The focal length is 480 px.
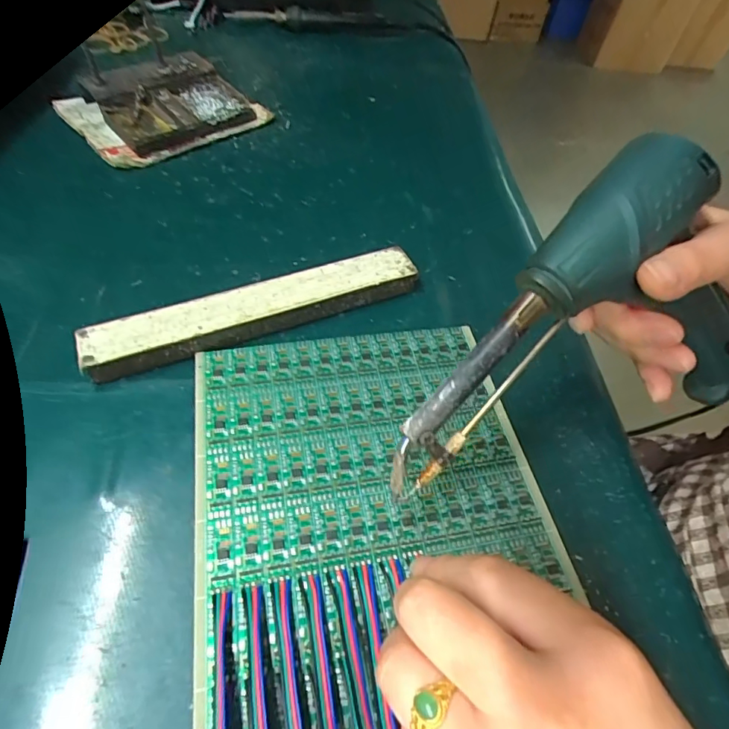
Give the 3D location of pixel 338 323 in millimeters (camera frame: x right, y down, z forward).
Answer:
(-16, -26, 301)

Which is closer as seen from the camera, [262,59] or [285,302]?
[285,302]

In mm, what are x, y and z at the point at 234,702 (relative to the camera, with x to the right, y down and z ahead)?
(-49, 128, 180)

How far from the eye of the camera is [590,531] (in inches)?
9.02

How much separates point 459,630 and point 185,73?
49.1cm

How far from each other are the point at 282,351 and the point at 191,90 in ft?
1.008

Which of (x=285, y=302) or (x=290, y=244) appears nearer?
(x=285, y=302)

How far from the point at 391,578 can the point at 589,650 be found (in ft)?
0.318

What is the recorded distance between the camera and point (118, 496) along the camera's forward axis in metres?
0.224

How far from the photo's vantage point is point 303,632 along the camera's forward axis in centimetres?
19.6

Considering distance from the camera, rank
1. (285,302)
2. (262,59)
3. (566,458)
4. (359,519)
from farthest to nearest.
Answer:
(262,59)
(285,302)
(566,458)
(359,519)

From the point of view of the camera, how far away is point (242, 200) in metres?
0.368

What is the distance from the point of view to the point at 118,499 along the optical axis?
0.731 feet

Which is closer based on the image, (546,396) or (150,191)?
(546,396)

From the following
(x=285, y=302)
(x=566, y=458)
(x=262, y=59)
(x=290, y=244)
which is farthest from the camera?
(x=262, y=59)

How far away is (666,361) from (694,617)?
115 millimetres

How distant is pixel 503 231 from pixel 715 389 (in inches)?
6.99

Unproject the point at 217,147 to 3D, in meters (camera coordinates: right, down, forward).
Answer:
(-0.125, -0.185, 0.407)

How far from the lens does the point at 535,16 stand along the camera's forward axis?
7.435 ft

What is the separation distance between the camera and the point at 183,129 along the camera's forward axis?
39.8 centimetres

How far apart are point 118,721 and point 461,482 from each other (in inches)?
6.66

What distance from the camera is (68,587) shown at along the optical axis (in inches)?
7.83

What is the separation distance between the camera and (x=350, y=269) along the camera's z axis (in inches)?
12.01
